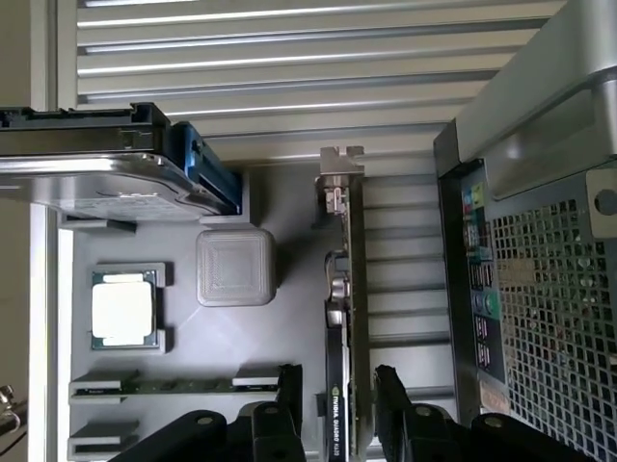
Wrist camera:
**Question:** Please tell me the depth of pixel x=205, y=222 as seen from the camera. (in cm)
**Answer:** 24.4

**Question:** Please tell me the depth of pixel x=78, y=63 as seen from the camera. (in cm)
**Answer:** 30.2

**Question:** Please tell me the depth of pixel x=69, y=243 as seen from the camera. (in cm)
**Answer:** 28.6

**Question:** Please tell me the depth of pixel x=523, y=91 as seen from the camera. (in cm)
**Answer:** 16.2

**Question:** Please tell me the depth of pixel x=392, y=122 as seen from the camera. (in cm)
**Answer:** 29.2

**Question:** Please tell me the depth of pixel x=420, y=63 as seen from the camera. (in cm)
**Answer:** 29.5

